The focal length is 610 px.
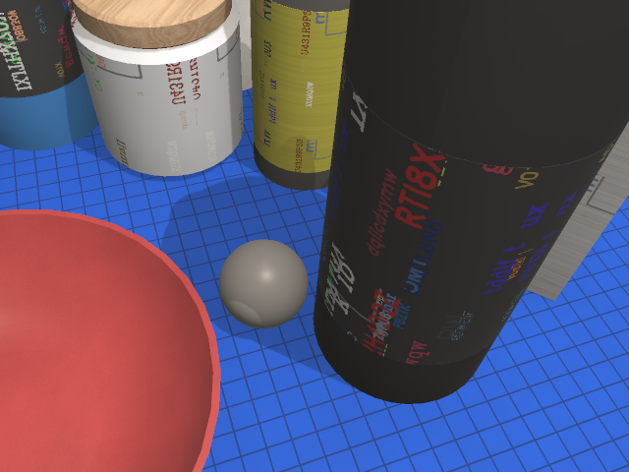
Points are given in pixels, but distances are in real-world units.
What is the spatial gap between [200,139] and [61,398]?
152 mm

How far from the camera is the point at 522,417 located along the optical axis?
0.280m

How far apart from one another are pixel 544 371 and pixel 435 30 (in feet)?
0.694

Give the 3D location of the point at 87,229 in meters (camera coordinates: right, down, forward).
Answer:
(-0.106, -0.003, 0.283)

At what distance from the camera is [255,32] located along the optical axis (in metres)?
0.296

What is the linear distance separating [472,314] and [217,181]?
7.52 inches

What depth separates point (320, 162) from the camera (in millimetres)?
343

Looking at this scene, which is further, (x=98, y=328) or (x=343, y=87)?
(x=98, y=328)

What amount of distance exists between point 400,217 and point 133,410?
0.508 feet

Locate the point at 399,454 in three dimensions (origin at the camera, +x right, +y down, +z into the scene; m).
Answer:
(0.037, 0.096, 0.266)

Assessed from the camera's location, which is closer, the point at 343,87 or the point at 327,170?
the point at 343,87

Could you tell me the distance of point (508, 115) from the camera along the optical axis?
0.480ft

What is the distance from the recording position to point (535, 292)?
323 millimetres

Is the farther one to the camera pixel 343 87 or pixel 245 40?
pixel 245 40

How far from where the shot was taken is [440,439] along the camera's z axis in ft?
0.892

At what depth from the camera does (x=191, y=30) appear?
0.289 meters

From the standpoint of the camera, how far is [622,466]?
269 mm
